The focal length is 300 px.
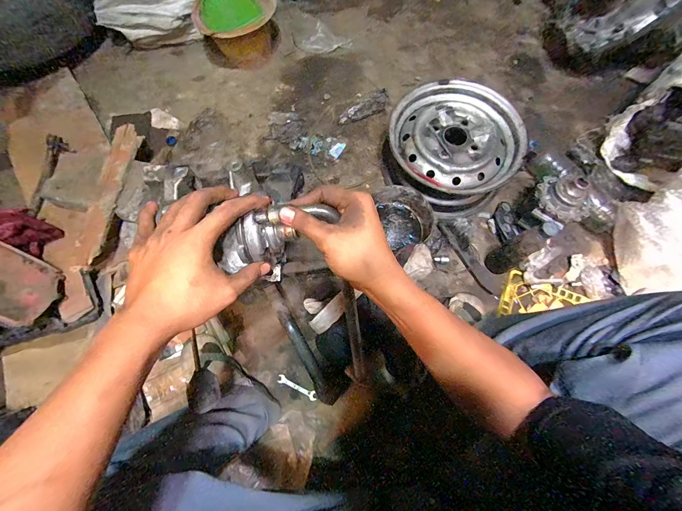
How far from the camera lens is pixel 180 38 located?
3.439 ft

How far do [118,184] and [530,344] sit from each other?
99.7cm

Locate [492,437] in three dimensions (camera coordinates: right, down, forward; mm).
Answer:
(185, 222, 368)

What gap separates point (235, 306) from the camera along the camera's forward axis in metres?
0.812

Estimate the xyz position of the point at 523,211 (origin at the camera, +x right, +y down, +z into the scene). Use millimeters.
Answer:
(479, -115, 794)

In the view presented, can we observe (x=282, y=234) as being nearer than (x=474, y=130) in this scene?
Yes

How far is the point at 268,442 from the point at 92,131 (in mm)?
1070

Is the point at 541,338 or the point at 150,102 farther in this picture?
the point at 150,102

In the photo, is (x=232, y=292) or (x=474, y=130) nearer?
(x=232, y=292)

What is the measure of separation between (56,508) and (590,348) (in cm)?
50.7

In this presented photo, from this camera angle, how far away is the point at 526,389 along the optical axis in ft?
1.062

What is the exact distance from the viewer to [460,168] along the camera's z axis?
2.539ft

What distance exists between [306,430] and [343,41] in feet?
4.078

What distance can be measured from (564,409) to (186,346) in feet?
2.454

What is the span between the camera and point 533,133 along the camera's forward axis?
1000mm

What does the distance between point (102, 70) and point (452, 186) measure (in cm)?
128.1

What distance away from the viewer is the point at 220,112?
39.45 inches

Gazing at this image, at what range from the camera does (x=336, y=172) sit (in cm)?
95.3

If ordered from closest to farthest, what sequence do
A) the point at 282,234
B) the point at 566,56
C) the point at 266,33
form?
the point at 282,234 → the point at 566,56 → the point at 266,33

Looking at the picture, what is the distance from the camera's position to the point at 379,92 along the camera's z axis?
3.141 feet

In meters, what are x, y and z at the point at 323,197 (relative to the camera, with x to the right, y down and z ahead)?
(-0.019, -0.060, 0.316)

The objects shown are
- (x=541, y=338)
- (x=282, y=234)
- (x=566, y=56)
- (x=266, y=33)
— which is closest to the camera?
(x=282, y=234)

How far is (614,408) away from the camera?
1.052ft
